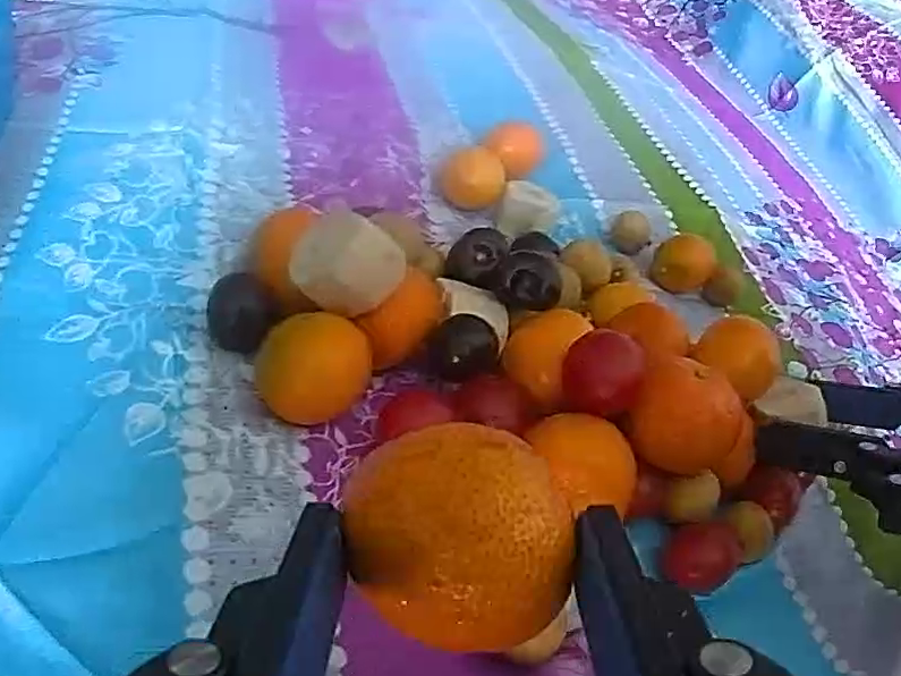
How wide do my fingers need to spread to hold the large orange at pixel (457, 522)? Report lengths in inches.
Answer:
1.4 in.
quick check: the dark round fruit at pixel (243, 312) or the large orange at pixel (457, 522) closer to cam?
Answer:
The large orange.
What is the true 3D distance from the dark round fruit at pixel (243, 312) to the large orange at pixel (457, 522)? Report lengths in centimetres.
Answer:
14.5 cm.
